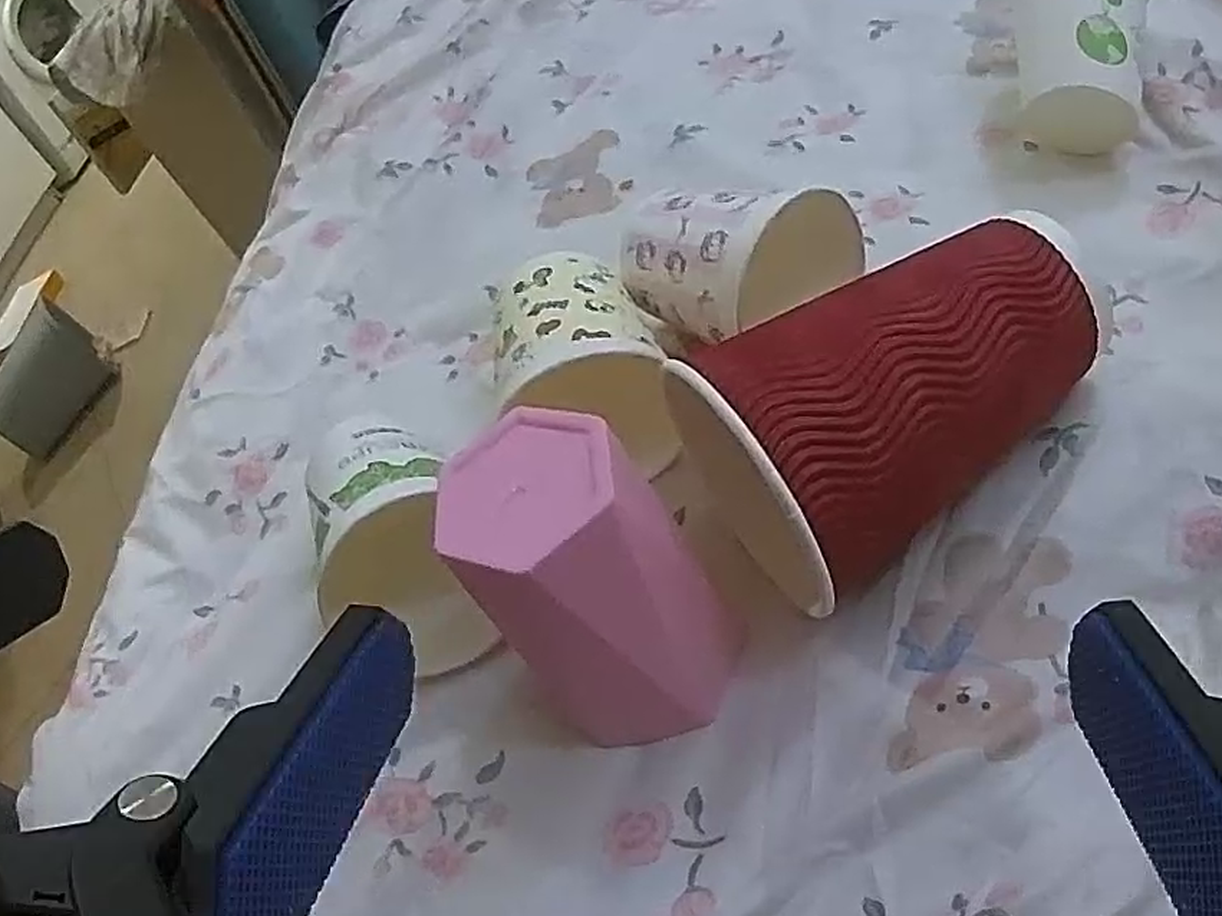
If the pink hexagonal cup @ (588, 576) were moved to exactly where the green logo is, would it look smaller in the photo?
yes
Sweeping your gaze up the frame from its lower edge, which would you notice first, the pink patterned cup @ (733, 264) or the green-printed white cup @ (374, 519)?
the green-printed white cup
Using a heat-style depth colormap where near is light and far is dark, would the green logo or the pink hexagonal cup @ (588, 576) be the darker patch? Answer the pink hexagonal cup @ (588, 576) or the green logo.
the green logo
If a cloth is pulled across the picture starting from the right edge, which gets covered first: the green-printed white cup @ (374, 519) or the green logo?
the green logo
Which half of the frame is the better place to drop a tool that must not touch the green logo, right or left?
left
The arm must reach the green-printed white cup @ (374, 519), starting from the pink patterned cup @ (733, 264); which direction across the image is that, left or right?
left
